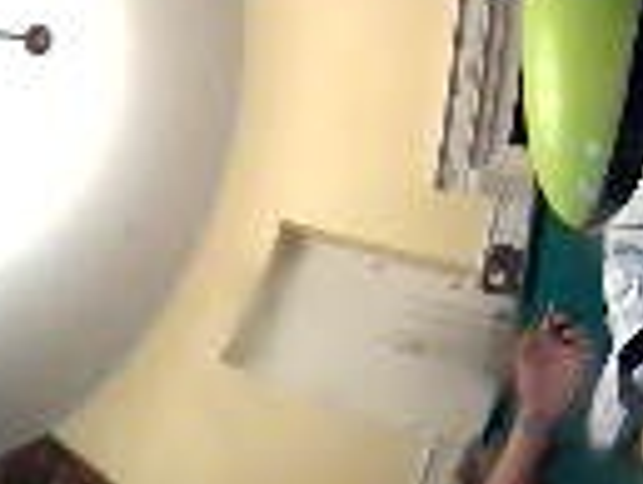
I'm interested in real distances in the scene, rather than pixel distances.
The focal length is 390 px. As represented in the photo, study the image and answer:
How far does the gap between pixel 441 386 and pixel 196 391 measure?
6.895ft

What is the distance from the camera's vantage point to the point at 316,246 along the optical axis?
4.320m

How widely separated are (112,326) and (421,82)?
12.200ft

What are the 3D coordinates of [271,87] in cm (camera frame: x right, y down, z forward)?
(-55.9, -166.3, 395.3)

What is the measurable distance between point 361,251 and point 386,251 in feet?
1.294

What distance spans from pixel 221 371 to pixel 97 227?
168.2 centimetres

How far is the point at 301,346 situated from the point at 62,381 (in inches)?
85.74

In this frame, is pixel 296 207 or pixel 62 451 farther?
pixel 296 207

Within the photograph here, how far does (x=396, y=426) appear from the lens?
294.4 cm

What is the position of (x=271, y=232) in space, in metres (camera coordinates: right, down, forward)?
(-0.541, -0.103, 4.205)

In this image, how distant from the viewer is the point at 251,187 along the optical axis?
4245mm

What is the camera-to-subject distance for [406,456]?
2.735 metres

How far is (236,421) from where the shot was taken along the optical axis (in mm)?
3096

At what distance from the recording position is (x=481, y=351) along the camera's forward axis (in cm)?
315.8

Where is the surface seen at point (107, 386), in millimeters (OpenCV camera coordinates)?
(-2019, 1412, 3336)

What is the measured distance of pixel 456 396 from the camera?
2.984 meters

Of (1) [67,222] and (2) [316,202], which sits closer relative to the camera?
(1) [67,222]

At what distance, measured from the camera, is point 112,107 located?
9.722 ft

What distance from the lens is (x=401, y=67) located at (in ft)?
11.051

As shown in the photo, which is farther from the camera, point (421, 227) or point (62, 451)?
point (421, 227)

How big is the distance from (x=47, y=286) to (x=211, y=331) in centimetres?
156.4
